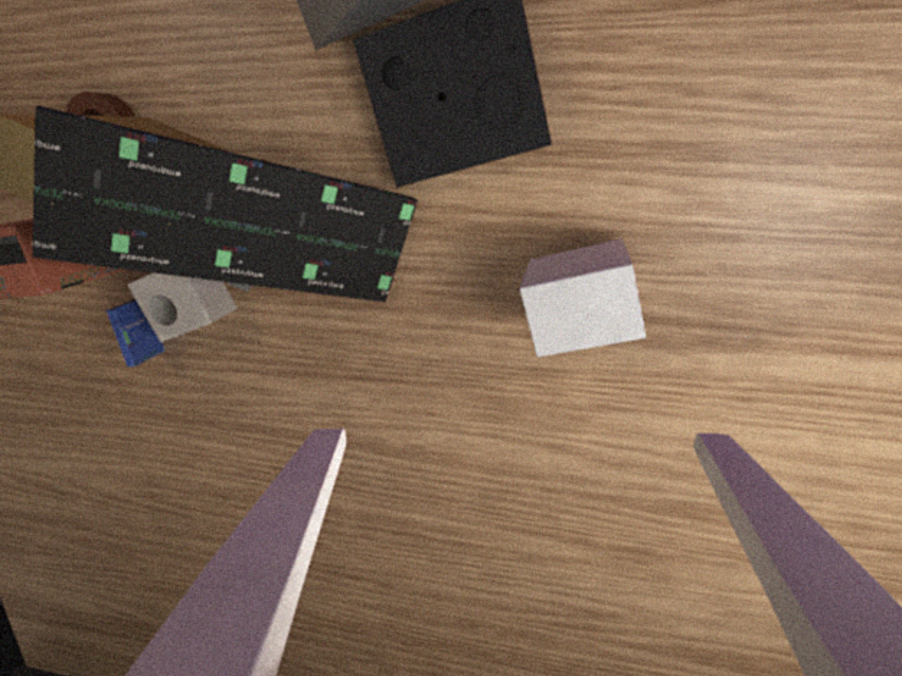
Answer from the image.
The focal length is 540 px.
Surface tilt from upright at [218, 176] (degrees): 52
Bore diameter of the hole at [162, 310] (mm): 30
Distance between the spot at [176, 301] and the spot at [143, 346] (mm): 85
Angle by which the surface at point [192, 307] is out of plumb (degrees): 89
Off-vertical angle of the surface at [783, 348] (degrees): 90
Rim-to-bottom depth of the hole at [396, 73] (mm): 9
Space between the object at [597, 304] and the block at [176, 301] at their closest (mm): 293
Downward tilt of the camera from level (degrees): 65
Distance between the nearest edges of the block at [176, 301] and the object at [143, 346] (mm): 28
